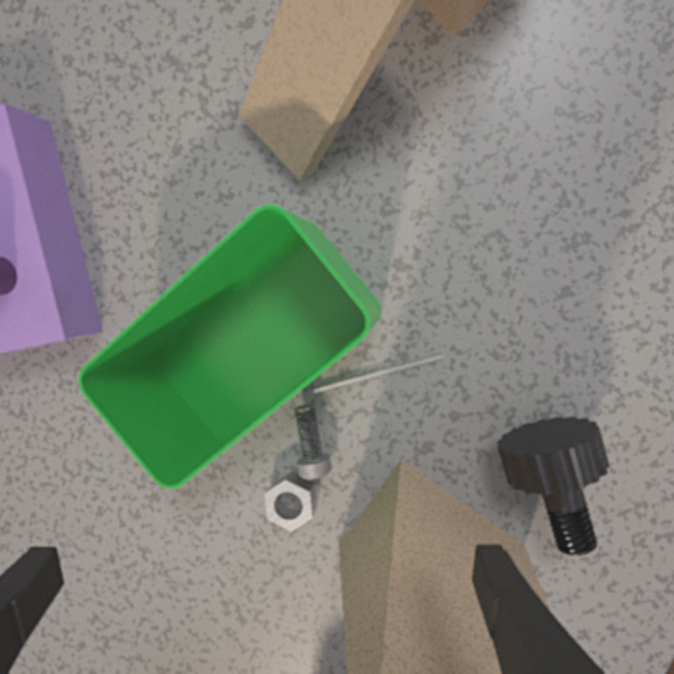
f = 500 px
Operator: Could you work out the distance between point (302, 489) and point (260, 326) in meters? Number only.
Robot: 0.093
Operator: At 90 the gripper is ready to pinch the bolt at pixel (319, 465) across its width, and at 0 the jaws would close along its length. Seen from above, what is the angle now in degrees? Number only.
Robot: 79
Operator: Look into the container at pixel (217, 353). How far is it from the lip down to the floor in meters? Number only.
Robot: 0.065
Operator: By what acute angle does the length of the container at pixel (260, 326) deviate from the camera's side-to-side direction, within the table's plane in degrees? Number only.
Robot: 40
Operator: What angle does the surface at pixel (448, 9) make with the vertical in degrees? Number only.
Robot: 0
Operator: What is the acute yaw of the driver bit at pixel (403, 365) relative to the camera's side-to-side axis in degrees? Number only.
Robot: 17
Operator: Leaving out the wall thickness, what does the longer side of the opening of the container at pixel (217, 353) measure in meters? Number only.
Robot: 0.121
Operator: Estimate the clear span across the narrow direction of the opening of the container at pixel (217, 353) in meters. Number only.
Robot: 0.066
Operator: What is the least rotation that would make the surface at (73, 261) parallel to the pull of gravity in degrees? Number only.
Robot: 0
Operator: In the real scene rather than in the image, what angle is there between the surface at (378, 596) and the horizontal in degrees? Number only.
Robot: 90
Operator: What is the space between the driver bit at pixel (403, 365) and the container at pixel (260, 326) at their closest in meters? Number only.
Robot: 0.005
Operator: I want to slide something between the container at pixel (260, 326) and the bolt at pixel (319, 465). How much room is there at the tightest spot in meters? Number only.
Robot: 0.007
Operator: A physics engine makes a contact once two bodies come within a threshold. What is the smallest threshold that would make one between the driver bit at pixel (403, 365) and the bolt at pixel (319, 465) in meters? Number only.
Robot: 0.006
